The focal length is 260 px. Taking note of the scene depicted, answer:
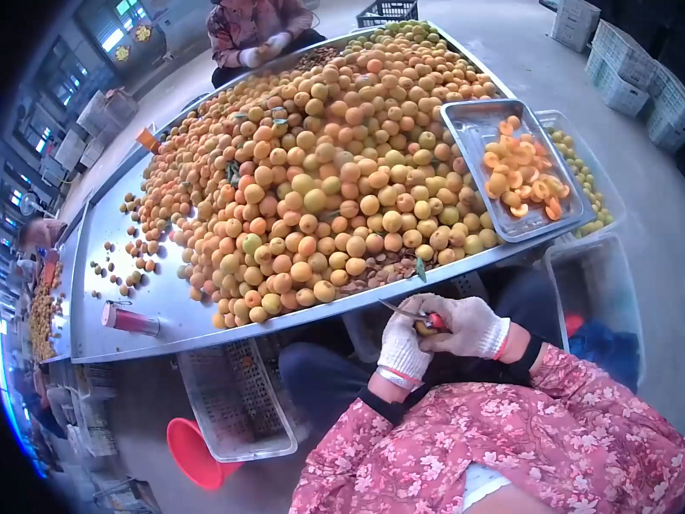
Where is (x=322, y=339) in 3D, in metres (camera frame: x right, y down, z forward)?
(-0.050, 0.196, 0.610)

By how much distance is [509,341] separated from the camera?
0.950 feet

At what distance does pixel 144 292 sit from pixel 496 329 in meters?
0.98

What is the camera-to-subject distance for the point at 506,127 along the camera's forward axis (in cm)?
48.5

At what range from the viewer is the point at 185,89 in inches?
81.63

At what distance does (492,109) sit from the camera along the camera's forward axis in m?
0.50

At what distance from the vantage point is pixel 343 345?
24.42 inches

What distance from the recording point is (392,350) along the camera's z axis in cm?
33.3

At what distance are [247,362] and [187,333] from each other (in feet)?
1.39

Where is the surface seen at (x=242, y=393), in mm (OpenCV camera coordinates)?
(-431, 560, 933)

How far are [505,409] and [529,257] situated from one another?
83.3 cm

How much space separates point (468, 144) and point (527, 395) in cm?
50.6

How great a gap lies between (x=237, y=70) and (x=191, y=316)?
1.04m

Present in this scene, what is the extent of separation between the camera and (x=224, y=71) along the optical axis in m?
0.94

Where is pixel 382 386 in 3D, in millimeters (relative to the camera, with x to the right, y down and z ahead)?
(49, 172, 318)

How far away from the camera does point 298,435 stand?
2.102 ft

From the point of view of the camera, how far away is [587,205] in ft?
1.32

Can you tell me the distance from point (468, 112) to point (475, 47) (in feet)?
4.73
